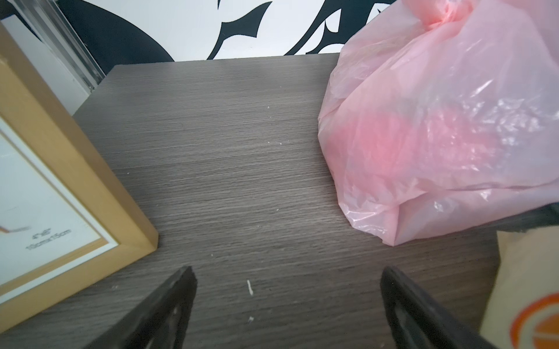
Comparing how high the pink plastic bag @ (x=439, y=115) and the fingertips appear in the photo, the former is higher.
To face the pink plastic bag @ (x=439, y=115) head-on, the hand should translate 86 millimetres right and 64 millimetres up.
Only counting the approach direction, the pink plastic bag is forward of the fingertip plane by 45 millimetres.
